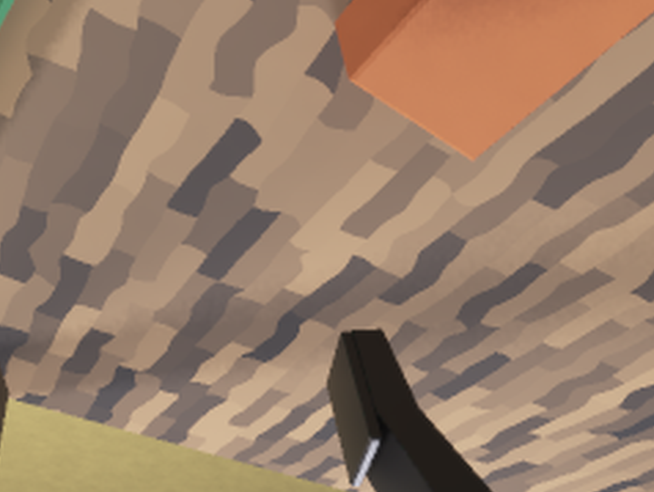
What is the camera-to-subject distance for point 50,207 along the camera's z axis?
0.26 meters

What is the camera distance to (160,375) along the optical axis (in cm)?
35.6

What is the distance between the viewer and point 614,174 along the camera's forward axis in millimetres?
289

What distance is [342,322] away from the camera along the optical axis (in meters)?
0.34

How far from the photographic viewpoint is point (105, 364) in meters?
0.34

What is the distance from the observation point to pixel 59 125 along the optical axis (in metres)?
0.23

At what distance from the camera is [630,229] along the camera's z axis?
1.029 ft
